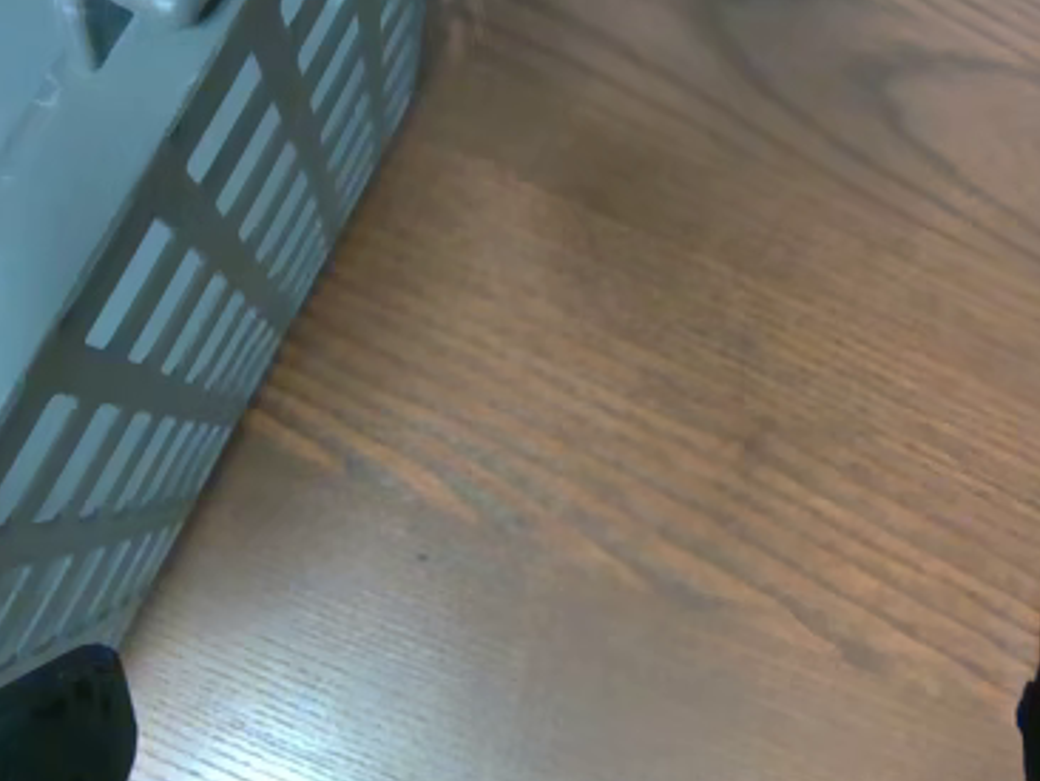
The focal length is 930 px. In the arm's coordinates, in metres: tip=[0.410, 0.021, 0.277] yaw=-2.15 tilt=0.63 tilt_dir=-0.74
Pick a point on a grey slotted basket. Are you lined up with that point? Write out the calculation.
Grey slotted basket: pixel (29, 575)
Where the gripper would land if lowered vertically: (482, 574)
Gap right in the image ≈ -0.100 m
Gap up in the image ≈ 0.007 m
Image right, in the arm's axes = (cos(yaw), sin(yaw)) = (cos(-2.15), sin(-2.15)) = (-0.547, -0.837)
Image up, in the arm's axes = (-sin(yaw), cos(yaw)) = (0.837, -0.547)
Move = gap right · image right + gap up · image up = -0.100 · (-0.547, -0.837) + 0.007 · (0.837, -0.547) = (0.061, 0.080) m
New position = tip + move = (0.410, 0.021) + (0.061, 0.080) = (0.471, 0.101) m
Distance to move = √(0.061² + 0.080²) = 0.101 m
Lined up (within 0.02 m)? 0.101 ≥ 0.02, so no
